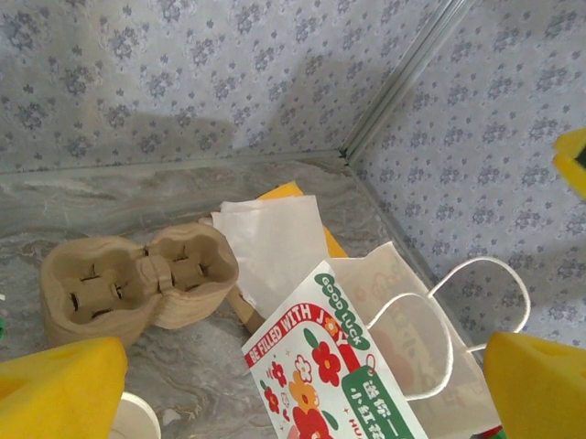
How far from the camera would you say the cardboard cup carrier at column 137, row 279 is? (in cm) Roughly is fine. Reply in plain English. The cardboard cup carrier at column 137, row 279 sits 41 cm from the camera.
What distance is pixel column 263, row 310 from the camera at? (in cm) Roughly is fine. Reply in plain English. The estimated depth of pixel column 263, row 310 from the camera is 53 cm.
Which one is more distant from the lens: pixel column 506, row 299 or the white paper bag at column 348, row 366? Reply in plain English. Between pixel column 506, row 299 and the white paper bag at column 348, row 366, the object deeper in the scene is pixel column 506, row 299.
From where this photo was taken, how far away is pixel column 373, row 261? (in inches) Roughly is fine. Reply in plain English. Pixel column 373, row 261 is at a depth of 17 in.
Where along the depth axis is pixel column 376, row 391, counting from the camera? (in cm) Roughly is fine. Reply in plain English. The distance from the camera to pixel column 376, row 391 is 33 cm.
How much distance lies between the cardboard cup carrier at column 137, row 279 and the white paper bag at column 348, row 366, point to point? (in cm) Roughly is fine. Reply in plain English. The segment joining the cardboard cup carrier at column 137, row 279 and the white paper bag at column 348, row 366 has a length of 25 cm.
